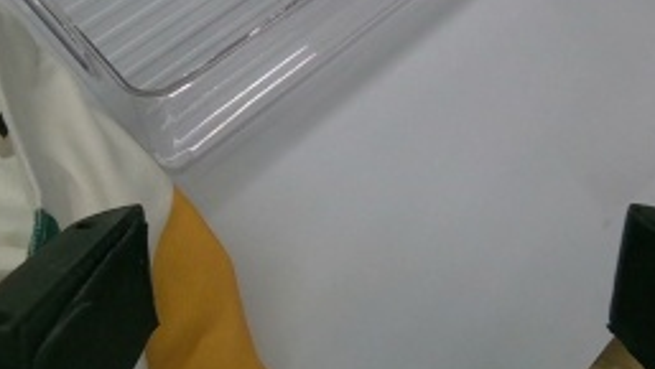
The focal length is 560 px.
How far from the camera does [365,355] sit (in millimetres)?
233

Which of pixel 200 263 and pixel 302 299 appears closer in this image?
pixel 200 263

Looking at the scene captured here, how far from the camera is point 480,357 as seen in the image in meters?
0.242

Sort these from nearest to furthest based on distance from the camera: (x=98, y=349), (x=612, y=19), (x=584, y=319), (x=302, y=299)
(x=98, y=349) → (x=302, y=299) → (x=584, y=319) → (x=612, y=19)

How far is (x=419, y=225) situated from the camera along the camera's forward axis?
10.01 inches

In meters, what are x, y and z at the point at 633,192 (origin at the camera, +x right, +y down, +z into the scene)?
(0.156, 0.004, 0.281)

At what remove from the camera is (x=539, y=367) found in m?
0.245

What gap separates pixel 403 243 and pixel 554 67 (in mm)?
131

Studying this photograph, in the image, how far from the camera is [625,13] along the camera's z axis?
0.314 m

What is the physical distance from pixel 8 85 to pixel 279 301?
130mm

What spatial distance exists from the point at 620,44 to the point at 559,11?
0.039 meters

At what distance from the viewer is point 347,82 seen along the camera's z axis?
0.268 m

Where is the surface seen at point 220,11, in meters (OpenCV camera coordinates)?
(-0.051, -0.083, 0.267)

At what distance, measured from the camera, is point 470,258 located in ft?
0.833

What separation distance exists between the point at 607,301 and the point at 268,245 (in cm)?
16.3

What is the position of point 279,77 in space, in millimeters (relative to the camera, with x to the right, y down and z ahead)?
(-23, -50, 262)

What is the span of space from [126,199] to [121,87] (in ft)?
0.345

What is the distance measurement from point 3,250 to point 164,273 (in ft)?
0.141

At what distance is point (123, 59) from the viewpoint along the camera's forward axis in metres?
0.250

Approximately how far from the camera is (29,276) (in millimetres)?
72

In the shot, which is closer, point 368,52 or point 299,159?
point 299,159

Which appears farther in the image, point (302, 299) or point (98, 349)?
point (302, 299)

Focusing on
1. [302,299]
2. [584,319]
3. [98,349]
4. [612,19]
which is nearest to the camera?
[98,349]
